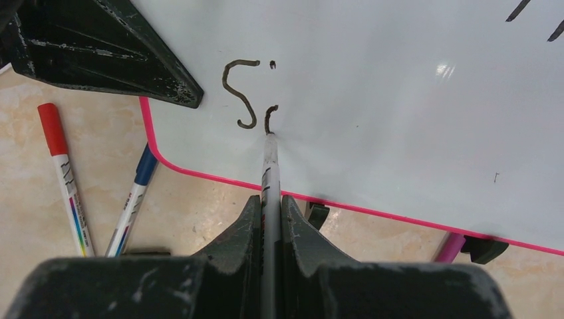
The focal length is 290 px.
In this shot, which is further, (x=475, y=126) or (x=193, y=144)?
(x=193, y=144)

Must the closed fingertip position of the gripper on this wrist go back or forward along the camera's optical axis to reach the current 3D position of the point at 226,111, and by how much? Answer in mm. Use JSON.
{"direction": "forward", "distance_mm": 25}

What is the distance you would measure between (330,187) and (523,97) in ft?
0.405

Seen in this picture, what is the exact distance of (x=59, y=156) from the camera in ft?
0.740

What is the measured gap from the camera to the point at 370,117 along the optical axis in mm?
164

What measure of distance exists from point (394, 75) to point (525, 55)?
5.5 centimetres

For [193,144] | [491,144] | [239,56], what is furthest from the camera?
[193,144]

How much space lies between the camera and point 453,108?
0.501 ft

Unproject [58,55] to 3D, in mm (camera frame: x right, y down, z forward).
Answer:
(-107, -51, 136)

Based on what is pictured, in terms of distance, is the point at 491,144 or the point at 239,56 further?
the point at 491,144

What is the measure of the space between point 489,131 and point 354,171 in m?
0.081

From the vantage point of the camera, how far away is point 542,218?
0.692 feet

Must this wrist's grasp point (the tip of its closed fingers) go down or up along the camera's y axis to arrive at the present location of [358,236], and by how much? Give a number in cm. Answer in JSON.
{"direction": "down", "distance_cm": 4.7}

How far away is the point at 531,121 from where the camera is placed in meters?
0.152

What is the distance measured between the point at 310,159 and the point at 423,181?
0.080 meters

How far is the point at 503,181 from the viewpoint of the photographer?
0.620ft

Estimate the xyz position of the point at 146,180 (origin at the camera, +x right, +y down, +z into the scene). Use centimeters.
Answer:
(-11.1, 1.5, 23.4)

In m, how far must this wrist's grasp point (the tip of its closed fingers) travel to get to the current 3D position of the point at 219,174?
0.085

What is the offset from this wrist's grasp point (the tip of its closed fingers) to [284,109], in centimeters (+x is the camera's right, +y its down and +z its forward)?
(0.5, -5.0, 1.9)

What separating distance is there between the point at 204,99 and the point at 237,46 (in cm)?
4.1

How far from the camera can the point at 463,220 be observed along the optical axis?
0.741ft

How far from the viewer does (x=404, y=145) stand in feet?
0.580

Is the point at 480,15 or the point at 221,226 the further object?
the point at 221,226

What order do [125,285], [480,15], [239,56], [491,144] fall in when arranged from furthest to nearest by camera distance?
[491,144], [239,56], [480,15], [125,285]

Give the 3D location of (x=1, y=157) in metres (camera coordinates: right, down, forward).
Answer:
(-0.228, -0.003, 0.231)

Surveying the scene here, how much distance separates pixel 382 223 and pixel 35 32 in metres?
0.265

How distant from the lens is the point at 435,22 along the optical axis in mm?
122
